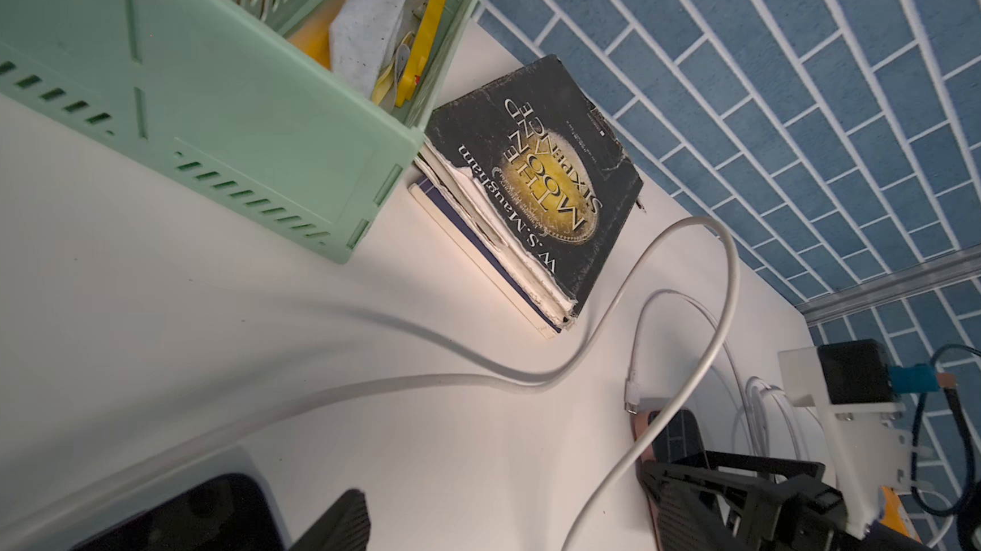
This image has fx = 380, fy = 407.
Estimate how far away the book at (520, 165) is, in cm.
25.9
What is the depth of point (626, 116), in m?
0.44
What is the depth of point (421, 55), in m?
0.24
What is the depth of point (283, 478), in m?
0.14
